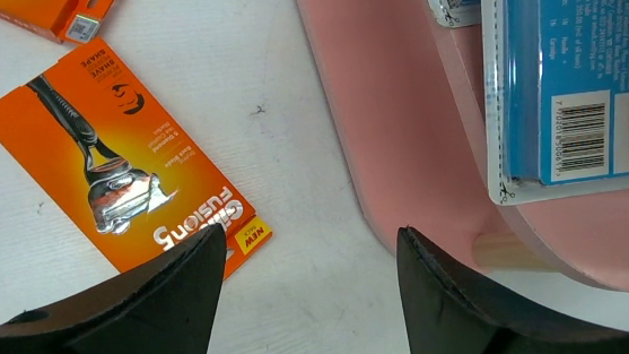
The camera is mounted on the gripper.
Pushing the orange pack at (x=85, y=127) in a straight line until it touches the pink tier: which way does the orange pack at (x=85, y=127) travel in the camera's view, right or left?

right

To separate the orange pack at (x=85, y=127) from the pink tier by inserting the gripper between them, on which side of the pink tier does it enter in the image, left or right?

left

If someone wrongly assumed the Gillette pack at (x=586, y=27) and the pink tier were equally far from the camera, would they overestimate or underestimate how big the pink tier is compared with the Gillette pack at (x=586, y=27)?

underestimate

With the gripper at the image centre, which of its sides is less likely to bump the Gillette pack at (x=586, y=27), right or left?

left

